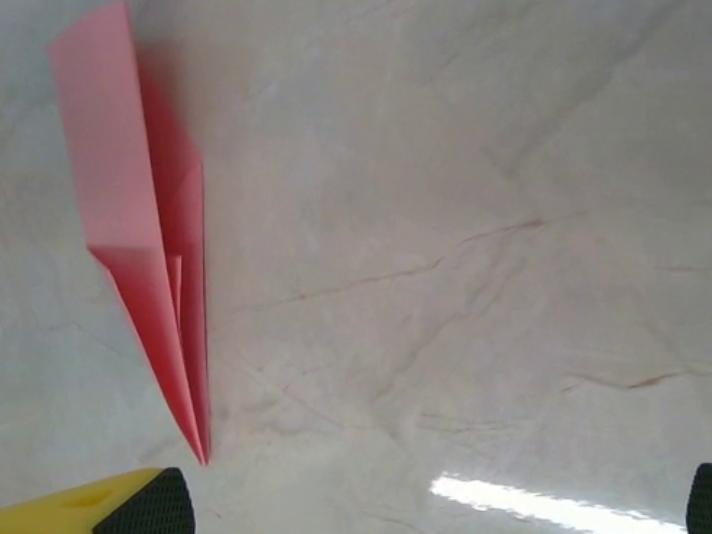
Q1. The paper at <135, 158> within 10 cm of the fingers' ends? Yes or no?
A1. no

